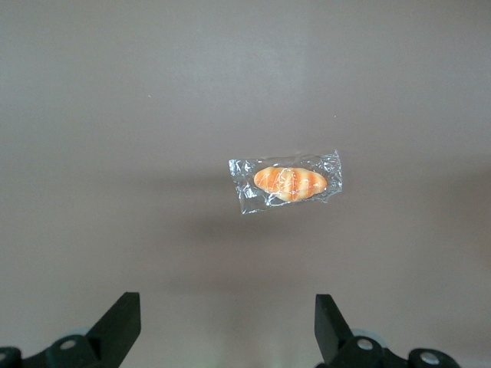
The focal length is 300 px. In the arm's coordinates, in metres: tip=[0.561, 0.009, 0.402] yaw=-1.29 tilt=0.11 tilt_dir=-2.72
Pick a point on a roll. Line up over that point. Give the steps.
Roll: at (289, 183)
Where the gripper would land: (236, 157)
Error right in the image ~ 0.095 m
Error up in the image ~ -0.042 m
Image right, in the arm's axes = (cos(yaw), sin(yaw)) = (cos(-1.29), sin(-1.29)) = (0.277, -0.961)
Image up, in the arm's axes = (-sin(yaw), cos(yaw)) = (0.961, 0.277)
Move = error right * image right + error up * image up = 0.095 * (0.277, -0.961) + (-0.042) * (0.961, 0.277) = (-0.014, -0.103) m
New position = tip + move = (0.561, 0.009) + (-0.014, -0.103) = (0.547, -0.094) m
Distance to move = sqrt((-0.014)**2 + (-0.103)**2) = 0.104 m
Lined up already (within 0.02 m)? 0.104 >= 0.02, so no
